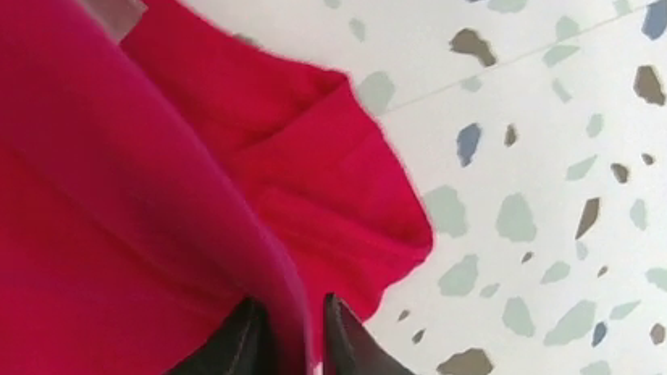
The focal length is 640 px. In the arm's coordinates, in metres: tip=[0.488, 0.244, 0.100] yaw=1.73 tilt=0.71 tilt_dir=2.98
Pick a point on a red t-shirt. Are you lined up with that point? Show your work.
Red t-shirt: pixel (23, 206)
Going straight down, the gripper lands at: (235, 244)
Gap right in the picture ≈ -0.067 m
Gap up in the picture ≈ 0.018 m
Picture right, in the arm's axes = (cos(yaw), sin(yaw)) = (cos(1.73), sin(1.73)) = (-0.159, 0.987)
Picture up, in the arm's axes = (-sin(yaw), cos(yaw)) = (-0.987, -0.159)
Move = gap right · picture right + gap up · picture up = -0.067 · (-0.159, 0.987) + 0.018 · (-0.987, -0.159) = (-0.007, -0.069) m
New position = tip + move = (0.488, 0.244) + (-0.007, -0.069) = (0.481, 0.175) m
Length of the move = √((-0.007)² + (-0.069)²) = 0.069 m
Lined up (within 0.02 m)? 0.069 ≥ 0.02, so no
